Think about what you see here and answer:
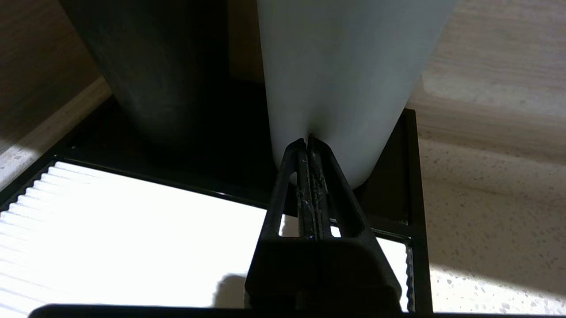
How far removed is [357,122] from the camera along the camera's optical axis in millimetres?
121

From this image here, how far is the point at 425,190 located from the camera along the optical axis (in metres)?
0.23

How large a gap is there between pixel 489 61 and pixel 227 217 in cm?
18.3

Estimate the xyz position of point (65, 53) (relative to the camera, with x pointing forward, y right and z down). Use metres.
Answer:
(0.222, -0.169, -0.086)

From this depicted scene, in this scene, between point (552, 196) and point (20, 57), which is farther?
point (552, 196)

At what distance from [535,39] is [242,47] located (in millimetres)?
180

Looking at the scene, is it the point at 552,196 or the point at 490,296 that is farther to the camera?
the point at 552,196

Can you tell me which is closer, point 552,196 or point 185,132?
point 185,132

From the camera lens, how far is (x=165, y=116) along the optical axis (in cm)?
14.5

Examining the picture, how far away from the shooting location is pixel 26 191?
5.87 inches

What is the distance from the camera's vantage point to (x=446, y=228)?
0.21 metres

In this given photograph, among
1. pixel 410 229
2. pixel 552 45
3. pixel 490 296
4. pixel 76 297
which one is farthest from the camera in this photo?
pixel 490 296

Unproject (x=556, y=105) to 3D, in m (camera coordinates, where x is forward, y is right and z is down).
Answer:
(0.182, 0.176, -0.037)

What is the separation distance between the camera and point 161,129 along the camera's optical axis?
0.15 metres

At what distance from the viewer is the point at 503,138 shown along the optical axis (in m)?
0.20

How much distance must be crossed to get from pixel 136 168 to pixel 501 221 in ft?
0.85

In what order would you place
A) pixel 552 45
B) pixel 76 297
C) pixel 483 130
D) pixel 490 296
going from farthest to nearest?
1. pixel 483 130
2. pixel 490 296
3. pixel 552 45
4. pixel 76 297

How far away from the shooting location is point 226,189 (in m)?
0.15

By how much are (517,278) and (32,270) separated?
27.8cm

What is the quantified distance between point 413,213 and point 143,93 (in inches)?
5.68

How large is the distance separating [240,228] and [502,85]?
0.19m

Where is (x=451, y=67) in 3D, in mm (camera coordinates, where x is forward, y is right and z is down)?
(183, 110, -62)

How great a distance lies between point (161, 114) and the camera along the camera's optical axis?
14.4cm
